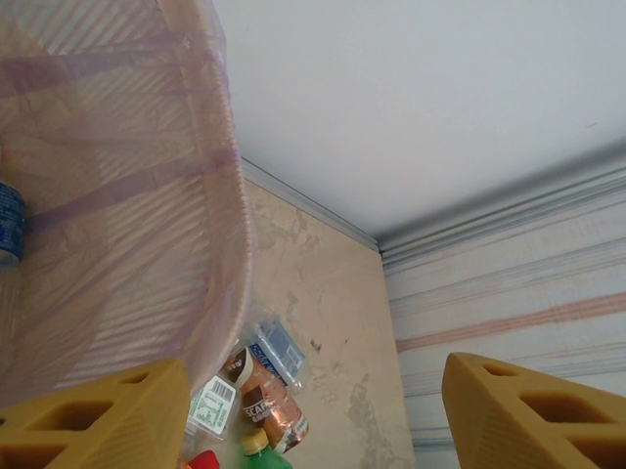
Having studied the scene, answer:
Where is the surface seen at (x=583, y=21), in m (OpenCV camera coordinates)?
(0.400, -0.306, 0.551)

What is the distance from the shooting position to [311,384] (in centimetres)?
62.1

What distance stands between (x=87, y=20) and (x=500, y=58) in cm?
59.5

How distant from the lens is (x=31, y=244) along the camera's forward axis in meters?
0.260

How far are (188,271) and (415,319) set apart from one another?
0.886 m

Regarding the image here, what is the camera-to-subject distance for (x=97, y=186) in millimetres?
229

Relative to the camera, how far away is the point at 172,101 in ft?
0.659

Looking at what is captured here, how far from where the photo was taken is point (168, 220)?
0.189 metres

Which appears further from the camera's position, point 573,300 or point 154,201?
point 573,300

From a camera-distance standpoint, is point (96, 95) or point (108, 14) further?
point (96, 95)

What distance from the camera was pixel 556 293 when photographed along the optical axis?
0.799 metres

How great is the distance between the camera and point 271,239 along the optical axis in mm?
667

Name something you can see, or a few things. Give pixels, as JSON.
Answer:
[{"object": "blue-labelled bottle", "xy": [8, 223]}]

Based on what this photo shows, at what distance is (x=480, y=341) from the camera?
859 millimetres

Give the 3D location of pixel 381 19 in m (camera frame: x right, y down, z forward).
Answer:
(0.101, -0.296, 0.525)

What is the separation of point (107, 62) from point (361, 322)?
70.1cm

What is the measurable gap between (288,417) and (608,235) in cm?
74.3

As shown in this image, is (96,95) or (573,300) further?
(573,300)
